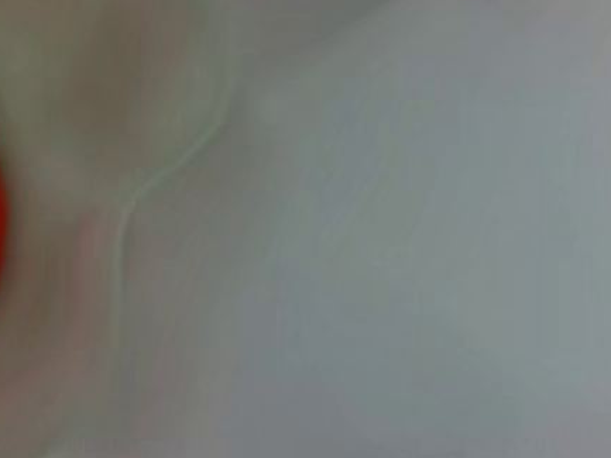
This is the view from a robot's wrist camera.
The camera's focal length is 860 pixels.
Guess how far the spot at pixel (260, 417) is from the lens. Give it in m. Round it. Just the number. 0.21
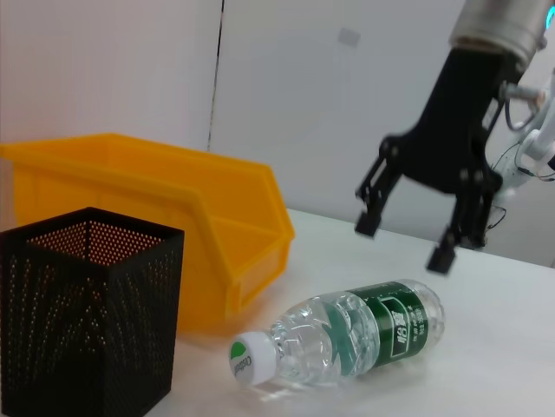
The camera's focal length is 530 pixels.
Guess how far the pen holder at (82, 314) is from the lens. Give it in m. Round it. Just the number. 0.27
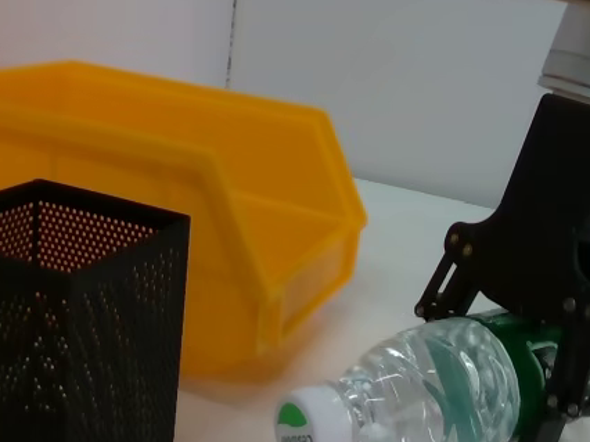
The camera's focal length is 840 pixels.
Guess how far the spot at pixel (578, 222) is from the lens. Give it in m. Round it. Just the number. 0.36
